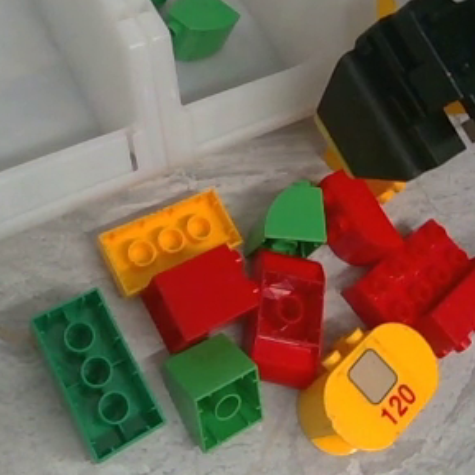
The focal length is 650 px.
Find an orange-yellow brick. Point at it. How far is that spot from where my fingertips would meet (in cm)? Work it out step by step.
Where the fingertips would meet: pixel (212, 409), depth ≈ 9.3 cm
Orange-yellow brick: pixel (153, 244), depth ≈ 30.9 cm
Ahead = object depth - fingertip depth = 30.9 - 9.3 = 21.6 cm
Right of the fingertips ≈ -2.5 cm
Down from the fingertips ≈ 0.2 cm
Total distance = √(ahead² + right² + down²) = √(21.6² + (-2.5)² + 0.2²) = 21.7 cm
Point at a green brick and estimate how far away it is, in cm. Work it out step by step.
Position in the image: (109, 400)
Edges: (64, 304), (131, 444)
Span in pixels = √((131 - 64)² + (444 - 304)²) = 155 px
Physical span ≈ 6.3 cm
Distance = focal length × physical span / span in pixels = 650 × 6.3 / 155 = 26.4 cm
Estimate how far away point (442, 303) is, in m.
0.309
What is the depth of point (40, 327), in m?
0.269
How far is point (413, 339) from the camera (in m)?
0.295
